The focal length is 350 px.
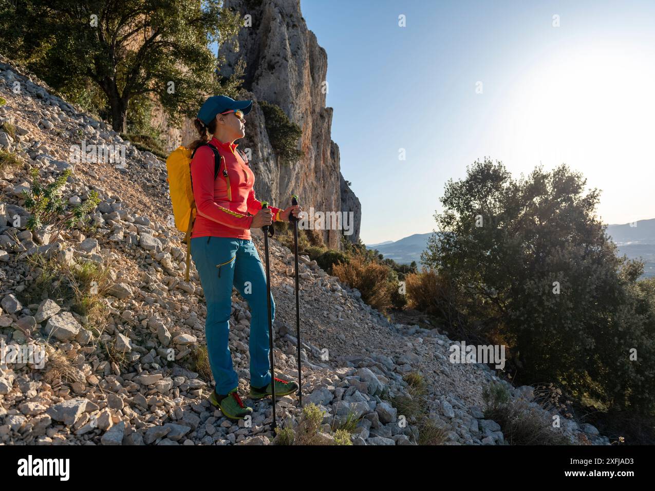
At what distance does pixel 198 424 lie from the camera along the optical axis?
2.93 metres

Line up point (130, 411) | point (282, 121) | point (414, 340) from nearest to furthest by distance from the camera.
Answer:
point (130, 411), point (414, 340), point (282, 121)

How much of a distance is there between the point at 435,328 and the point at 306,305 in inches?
160

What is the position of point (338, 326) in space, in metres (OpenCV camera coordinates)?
(0.23, 1.72, 7.45)

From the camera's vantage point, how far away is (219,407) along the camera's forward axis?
3007 mm

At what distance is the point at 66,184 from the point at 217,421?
13.6ft

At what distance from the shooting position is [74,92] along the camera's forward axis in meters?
10.3

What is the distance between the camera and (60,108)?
8303mm

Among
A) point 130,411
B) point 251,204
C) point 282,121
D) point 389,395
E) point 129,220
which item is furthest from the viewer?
point 282,121

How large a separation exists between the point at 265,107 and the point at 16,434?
22.9 metres

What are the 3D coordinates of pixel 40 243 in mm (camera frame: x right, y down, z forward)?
(-3134, -19, 3825)

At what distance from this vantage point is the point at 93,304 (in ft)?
11.6

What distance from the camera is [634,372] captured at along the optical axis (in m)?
8.86

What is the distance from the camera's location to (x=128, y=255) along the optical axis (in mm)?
4794

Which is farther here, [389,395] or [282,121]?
[282,121]

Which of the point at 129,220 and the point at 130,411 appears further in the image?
the point at 129,220

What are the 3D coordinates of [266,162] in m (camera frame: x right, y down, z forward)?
(-3.66, -4.96, 21.06)

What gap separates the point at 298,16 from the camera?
27381mm

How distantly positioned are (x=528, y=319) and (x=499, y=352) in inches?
46.8

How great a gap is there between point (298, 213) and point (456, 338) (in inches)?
342

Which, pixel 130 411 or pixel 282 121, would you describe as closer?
pixel 130 411

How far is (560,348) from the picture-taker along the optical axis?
942 cm

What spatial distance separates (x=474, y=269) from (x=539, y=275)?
5.69 feet
